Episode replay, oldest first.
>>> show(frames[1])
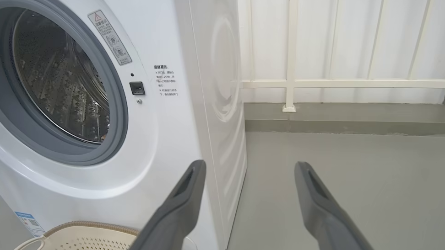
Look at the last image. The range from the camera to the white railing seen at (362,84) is 0.911 meters.
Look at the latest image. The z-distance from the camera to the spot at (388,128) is 0.882 meters.
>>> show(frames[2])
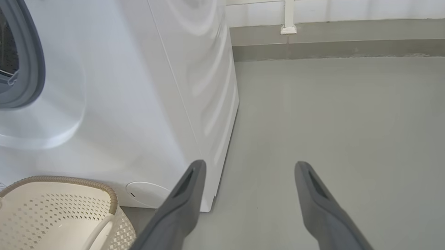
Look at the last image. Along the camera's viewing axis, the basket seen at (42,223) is 0.494 meters out.
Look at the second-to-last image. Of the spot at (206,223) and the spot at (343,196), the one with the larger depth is the spot at (343,196).
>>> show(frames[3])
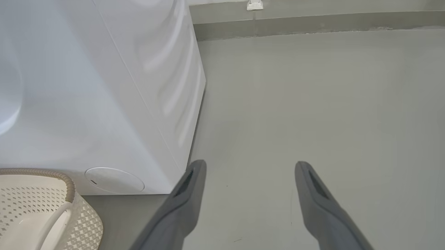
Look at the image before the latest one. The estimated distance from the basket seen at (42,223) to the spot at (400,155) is 0.806 meters.
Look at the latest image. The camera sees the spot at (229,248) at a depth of 0.374 meters.
